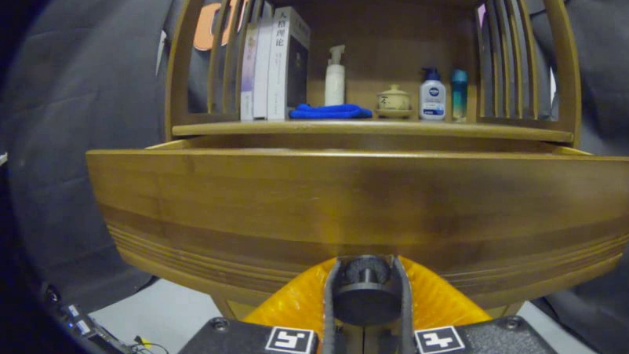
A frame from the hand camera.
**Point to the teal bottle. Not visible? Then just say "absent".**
(460, 94)

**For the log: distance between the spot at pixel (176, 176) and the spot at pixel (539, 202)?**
9.6 inches

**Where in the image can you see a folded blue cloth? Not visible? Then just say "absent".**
(330, 111)

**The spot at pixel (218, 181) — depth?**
6.1 inches

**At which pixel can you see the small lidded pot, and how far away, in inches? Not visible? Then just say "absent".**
(394, 100), 18.8 inches

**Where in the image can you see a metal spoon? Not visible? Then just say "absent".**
absent

